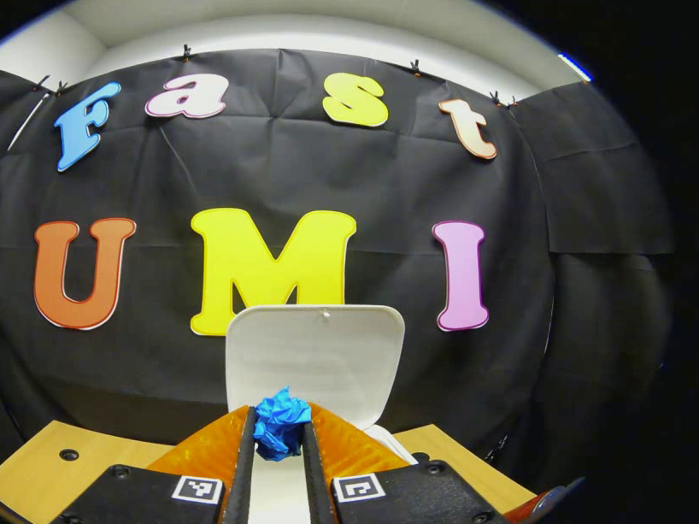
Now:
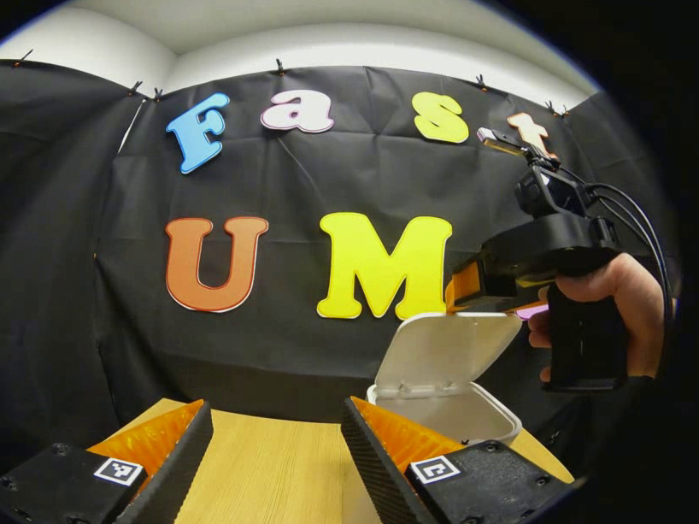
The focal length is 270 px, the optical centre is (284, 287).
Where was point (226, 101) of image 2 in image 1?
[118, 90]
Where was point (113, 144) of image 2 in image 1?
[3, 143]
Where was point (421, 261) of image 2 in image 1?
[316, 264]
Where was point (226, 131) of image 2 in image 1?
[108, 122]
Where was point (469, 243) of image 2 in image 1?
[378, 241]
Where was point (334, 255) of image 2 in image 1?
[207, 259]
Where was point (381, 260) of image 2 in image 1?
[265, 264]
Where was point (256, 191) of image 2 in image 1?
[127, 188]
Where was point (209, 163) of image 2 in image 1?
[85, 158]
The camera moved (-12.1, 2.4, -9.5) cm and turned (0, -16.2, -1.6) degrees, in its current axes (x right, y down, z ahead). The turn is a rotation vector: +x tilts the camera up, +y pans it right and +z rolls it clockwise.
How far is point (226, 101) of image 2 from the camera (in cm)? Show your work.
Same point in image 1: (118, 90)
Lens distortion: too large to triangulate
Estimated depth ~ 64.9 cm
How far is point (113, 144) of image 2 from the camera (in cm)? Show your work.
Same point in image 1: (3, 143)
Lens distortion: too large to triangulate
Estimated depth ~ 61.6 cm
